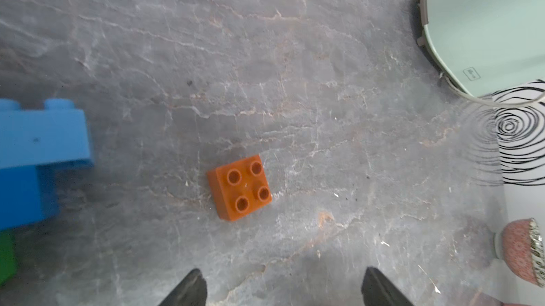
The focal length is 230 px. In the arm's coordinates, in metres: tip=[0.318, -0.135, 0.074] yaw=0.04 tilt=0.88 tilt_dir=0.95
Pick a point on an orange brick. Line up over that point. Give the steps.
Orange brick: at (239, 186)
Spot straight below the gripper: (220, 246)
Offset right in the image ≈ 0.003 m
Offset up in the image ≈ 0.036 m
Image right, in the arm's axes = (cos(yaw), sin(yaw)) = (cos(0.04), sin(0.04)) = (0.999, 0.040)
Image up, in the arm's axes = (-sin(yaw), cos(yaw)) = (-0.040, 0.999)
Move = offset right · image right + offset up · image up = 0.003 · (0.999, 0.040) + 0.036 · (-0.040, 0.999) = (0.002, 0.036) m
Goal = tip + move = (0.318, -0.135) + (0.002, 0.036) = (0.320, -0.099) m
Distance to move = √(0.002² + 0.036²) = 0.036 m
Lined up already (within 0.02 m)? 0.036 ≥ 0.02, so no
